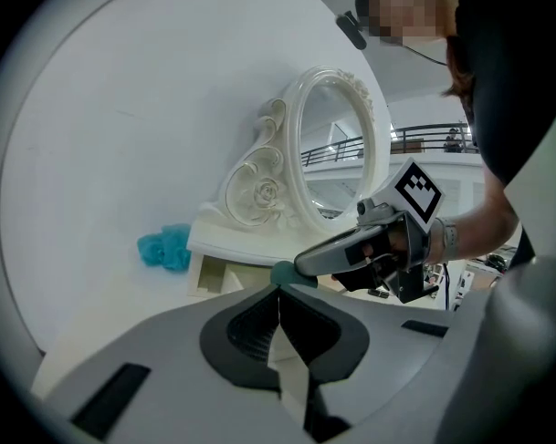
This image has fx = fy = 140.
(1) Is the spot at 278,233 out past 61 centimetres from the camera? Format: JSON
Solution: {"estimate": false}
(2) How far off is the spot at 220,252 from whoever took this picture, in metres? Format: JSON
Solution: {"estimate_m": 0.150}
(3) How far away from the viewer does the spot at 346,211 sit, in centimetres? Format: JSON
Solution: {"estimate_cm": 55.2}
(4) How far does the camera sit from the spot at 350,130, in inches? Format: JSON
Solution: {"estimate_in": 19.8}
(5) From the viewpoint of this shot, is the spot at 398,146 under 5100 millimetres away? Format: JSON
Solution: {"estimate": true}
